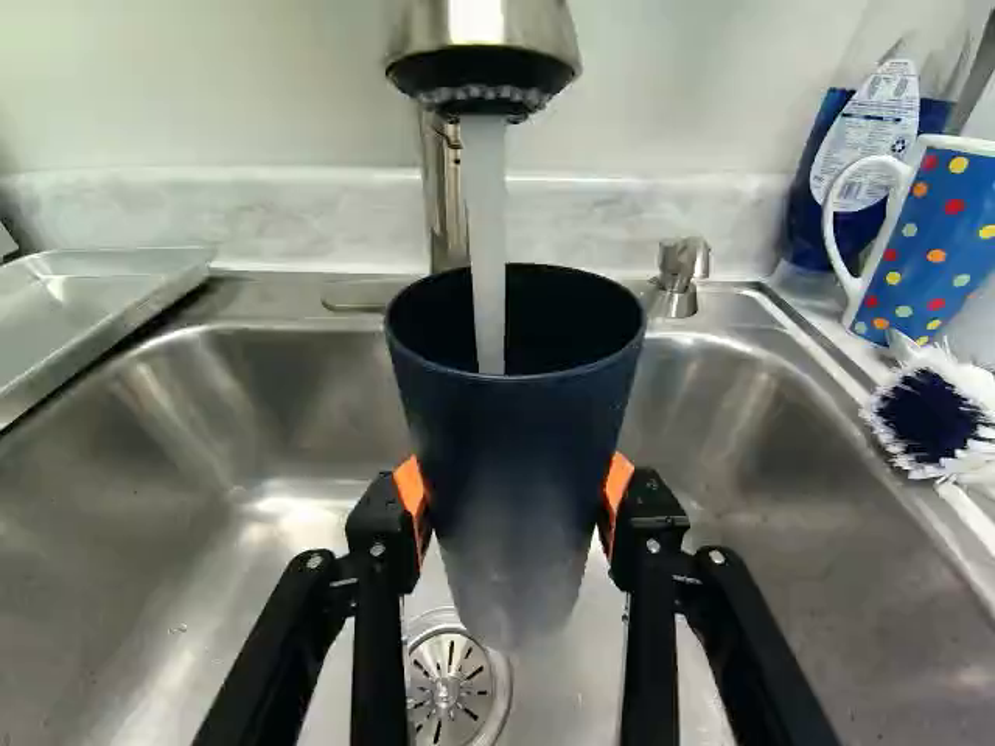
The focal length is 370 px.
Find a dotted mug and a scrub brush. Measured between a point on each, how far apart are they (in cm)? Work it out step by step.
Dotted mug: at (930, 257), depth: about 24.9 cm
Scrub brush: at (930, 415), depth: about 19.0 cm
Gap in the image plane: about 12.9 cm
Depth gap = 24.9 - 19.0 = 5.9 cm
Total distance = sqrt(gap in the image plane^2 + depth gap^2) = sqrt(12.9^2 + 5.9^2) = 14.2 cm
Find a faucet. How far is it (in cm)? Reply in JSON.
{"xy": [495, 58], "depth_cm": 7.7}
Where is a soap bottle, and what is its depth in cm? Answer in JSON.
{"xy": [904, 70], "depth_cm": 24.6}
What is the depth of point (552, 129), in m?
0.347
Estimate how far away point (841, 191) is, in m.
0.293
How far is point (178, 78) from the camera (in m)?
0.322
